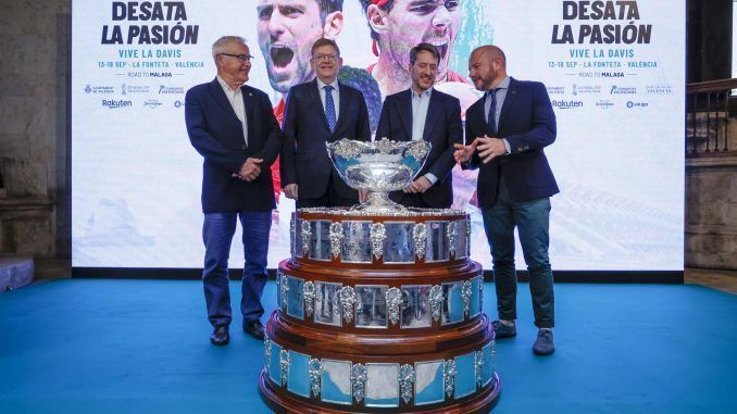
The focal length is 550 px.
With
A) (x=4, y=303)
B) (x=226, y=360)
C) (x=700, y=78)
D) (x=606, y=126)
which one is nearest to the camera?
(x=226, y=360)

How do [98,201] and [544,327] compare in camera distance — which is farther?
[98,201]

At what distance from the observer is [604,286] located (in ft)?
14.8

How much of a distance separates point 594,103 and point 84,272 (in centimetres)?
469

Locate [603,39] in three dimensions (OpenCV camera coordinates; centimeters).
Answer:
(201, -143, 467)

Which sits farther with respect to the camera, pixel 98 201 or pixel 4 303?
pixel 98 201

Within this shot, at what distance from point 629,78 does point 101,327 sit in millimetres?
4421

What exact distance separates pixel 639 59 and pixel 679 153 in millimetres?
872

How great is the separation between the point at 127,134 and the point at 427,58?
10.5 ft

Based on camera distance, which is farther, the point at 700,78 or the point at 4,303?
the point at 700,78

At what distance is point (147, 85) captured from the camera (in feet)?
15.7

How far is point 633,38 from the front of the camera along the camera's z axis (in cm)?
466

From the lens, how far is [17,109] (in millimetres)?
5566

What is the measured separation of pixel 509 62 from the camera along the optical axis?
469 cm

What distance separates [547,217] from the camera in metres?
2.59

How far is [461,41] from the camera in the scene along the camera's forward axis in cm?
470

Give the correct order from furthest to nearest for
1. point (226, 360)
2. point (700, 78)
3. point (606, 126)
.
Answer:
point (700, 78) > point (606, 126) > point (226, 360)

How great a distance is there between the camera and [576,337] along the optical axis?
2873 millimetres

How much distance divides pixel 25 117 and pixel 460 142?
15.9 ft

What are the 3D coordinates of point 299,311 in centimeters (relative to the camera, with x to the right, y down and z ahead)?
(-24, 36, 190)

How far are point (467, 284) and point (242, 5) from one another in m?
3.75

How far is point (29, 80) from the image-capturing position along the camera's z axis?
554 cm

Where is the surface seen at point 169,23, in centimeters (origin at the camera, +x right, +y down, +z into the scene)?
(-175, -161, 478)
